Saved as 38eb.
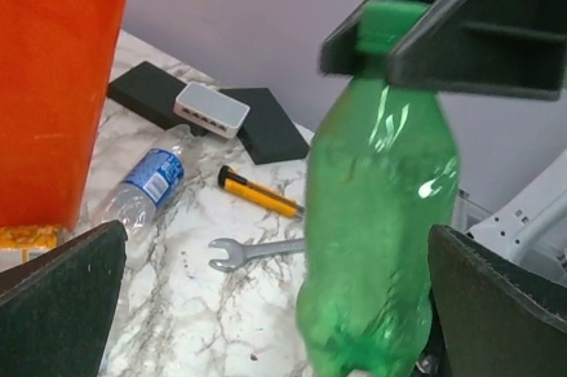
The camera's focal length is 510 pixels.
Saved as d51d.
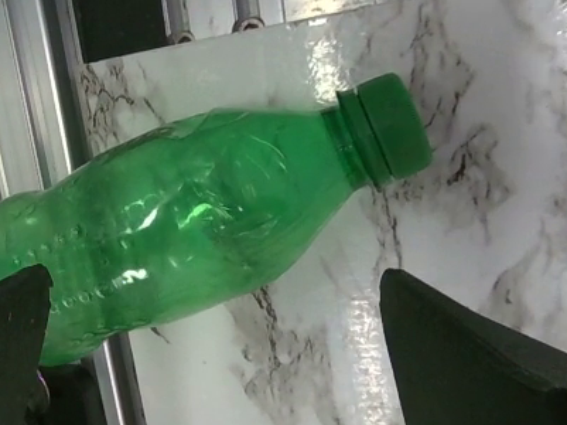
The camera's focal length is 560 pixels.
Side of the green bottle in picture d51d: left.
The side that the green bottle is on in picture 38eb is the right.
